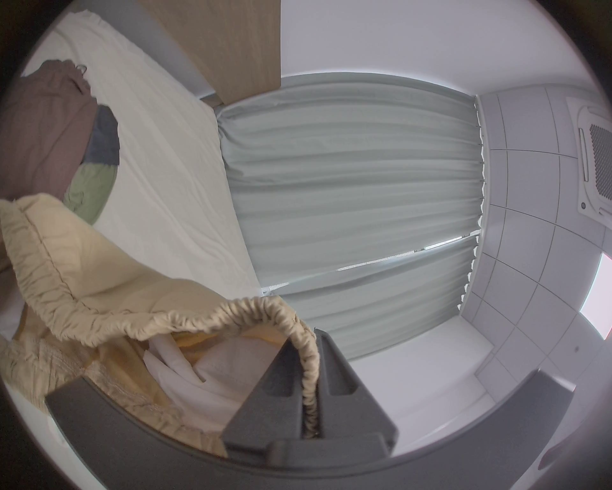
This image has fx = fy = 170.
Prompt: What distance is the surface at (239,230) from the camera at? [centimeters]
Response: It's about 111.1 cm away.

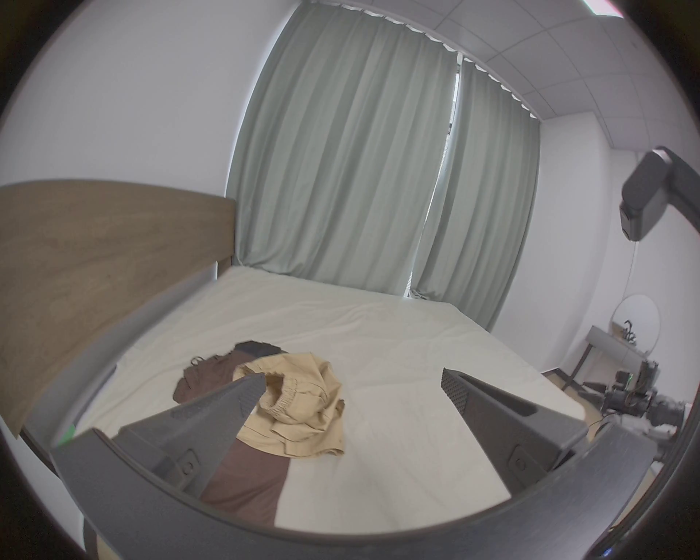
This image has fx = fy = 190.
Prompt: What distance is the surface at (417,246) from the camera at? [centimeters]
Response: It's about 152.1 cm away.

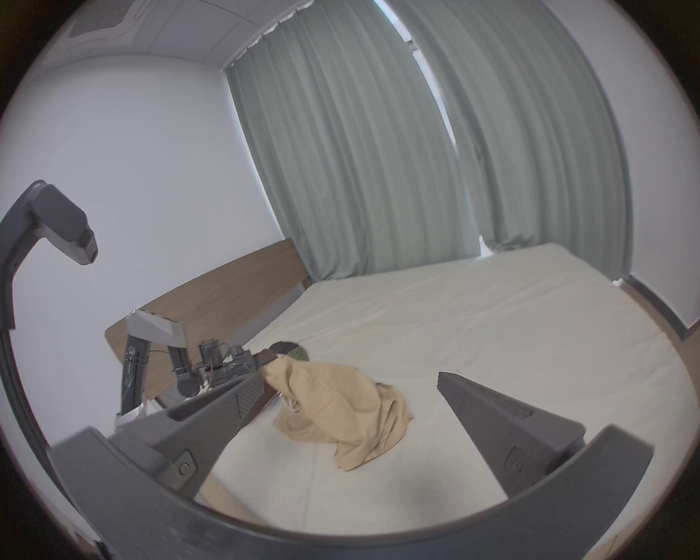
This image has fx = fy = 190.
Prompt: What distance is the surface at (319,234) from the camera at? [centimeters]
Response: It's about 154.8 cm away.

